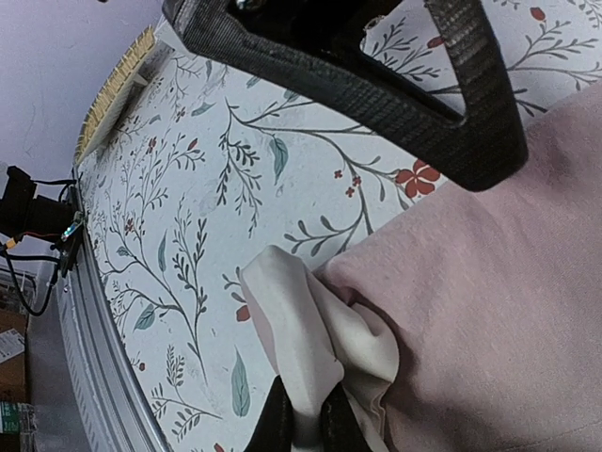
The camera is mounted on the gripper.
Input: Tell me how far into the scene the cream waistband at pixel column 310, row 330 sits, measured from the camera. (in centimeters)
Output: 8.2 centimeters.
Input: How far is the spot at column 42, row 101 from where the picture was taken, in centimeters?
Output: 45.5 centimeters.
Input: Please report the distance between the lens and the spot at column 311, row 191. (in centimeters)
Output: 13.4 centimeters.
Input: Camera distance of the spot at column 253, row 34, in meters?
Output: 0.060 meters.
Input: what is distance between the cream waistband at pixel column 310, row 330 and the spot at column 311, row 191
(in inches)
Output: 2.6 inches.
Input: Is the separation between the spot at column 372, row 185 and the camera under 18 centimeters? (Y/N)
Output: Y.
